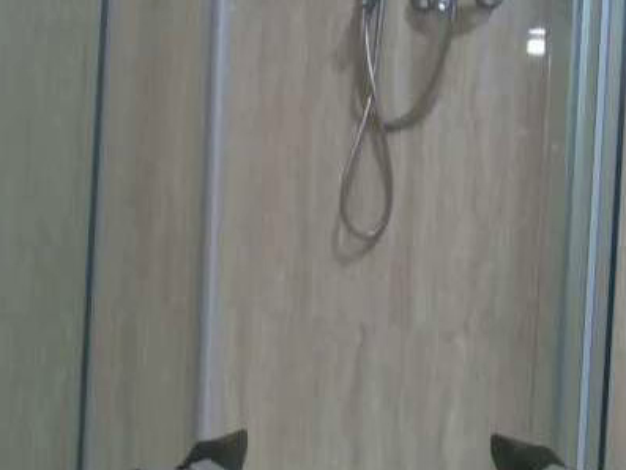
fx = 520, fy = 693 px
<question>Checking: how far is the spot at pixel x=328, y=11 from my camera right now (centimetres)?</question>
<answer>Around 121.0 centimetres.</answer>
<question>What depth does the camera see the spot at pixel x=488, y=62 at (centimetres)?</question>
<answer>Around 109.2 centimetres.</answer>
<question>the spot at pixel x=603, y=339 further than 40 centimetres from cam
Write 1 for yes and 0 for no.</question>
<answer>1</answer>
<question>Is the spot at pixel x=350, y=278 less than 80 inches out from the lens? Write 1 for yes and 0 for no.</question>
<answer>1</answer>
